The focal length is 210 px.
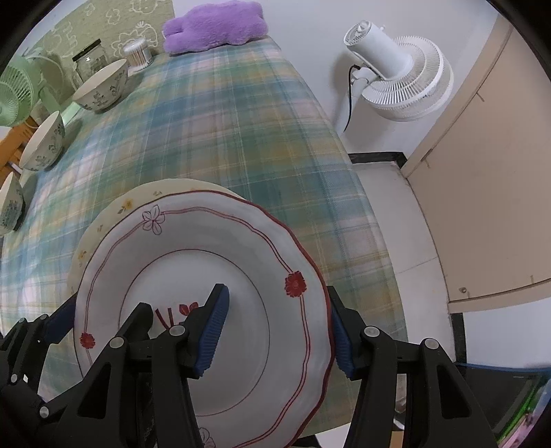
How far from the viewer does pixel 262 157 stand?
207 millimetres

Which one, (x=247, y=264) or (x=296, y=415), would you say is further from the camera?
(x=247, y=264)

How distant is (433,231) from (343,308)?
1.224 m

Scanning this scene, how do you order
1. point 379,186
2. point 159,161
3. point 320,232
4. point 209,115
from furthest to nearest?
point 379,186, point 209,115, point 159,161, point 320,232

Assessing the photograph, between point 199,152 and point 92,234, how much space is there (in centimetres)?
14.0

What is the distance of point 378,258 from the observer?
176 millimetres

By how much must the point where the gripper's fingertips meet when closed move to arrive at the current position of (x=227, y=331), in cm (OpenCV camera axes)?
(-2.9, 2.0, -1.4)

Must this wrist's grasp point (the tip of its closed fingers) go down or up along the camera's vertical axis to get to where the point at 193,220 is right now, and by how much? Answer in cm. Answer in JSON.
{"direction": "up", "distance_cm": 4.7}

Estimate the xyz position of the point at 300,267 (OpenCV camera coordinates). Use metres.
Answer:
(0.013, 0.016, 0.106)

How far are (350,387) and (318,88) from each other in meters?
0.770

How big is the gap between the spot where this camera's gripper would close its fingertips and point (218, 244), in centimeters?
4.8

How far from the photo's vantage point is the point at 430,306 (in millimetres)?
853

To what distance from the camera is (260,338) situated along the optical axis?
0.359 ft

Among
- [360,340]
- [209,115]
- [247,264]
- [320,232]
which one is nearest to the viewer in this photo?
[360,340]

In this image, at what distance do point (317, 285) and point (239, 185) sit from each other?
131 millimetres

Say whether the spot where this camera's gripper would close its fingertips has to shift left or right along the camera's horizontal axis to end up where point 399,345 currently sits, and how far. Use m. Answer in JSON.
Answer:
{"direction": "right", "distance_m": 0.051}

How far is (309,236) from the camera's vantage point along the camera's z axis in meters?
0.181

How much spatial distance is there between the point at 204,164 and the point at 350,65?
2.098 ft

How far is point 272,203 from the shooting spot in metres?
0.190

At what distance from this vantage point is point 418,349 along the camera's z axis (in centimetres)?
6.3

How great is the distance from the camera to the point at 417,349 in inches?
2.51

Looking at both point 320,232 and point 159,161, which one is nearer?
point 320,232

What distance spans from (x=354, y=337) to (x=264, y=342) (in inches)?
2.12

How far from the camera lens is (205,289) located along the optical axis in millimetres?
127

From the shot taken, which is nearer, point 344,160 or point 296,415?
point 296,415

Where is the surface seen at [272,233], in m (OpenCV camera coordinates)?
(-0.001, -0.001, 0.117)

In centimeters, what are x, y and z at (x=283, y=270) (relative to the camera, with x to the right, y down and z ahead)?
(0.5, 1.8, 11.0)
